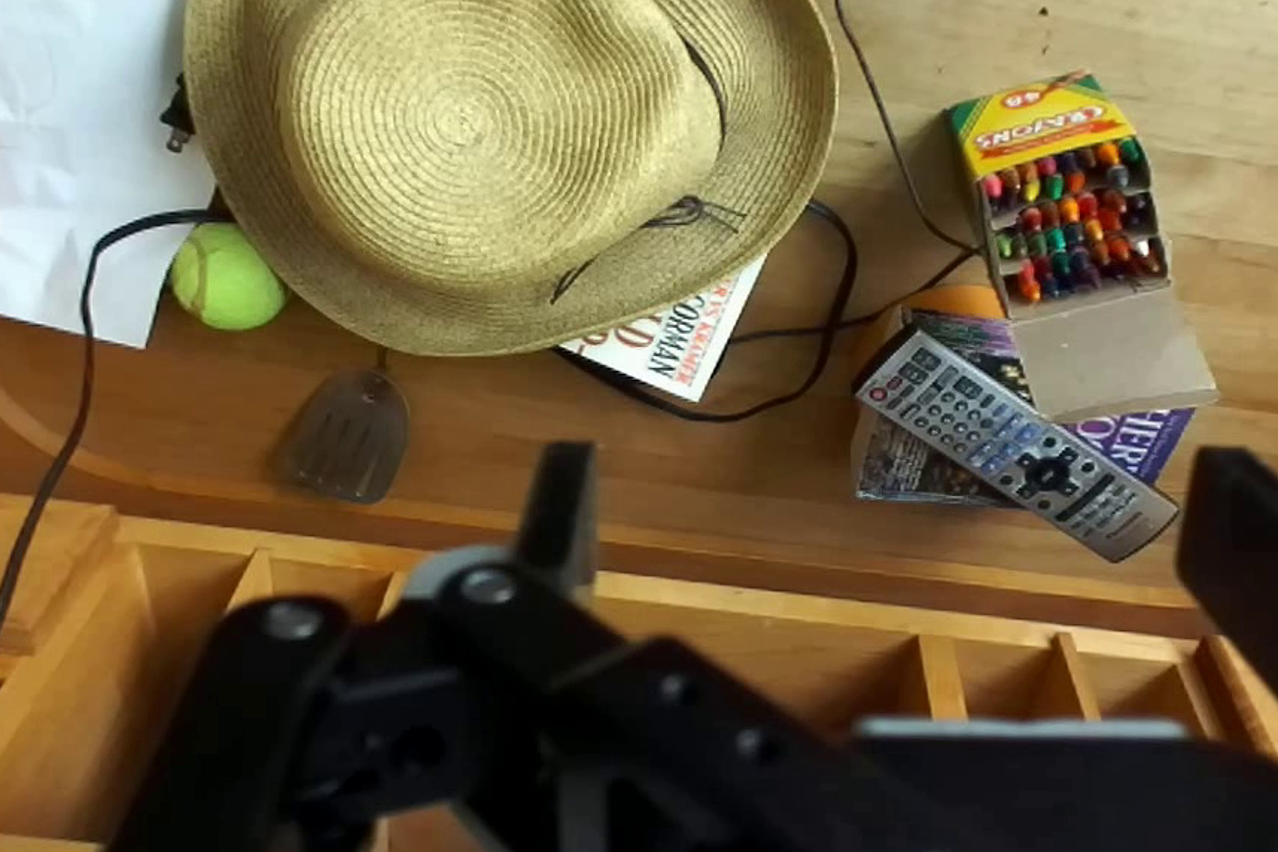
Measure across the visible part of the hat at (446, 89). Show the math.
True span ≈ 32.6 cm
Edge pixels: (189, 89), (836, 89)
Span in pixels = 836 - 189 = 647 px
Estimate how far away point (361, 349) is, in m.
0.669
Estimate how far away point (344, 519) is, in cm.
72.7
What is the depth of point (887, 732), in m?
0.098
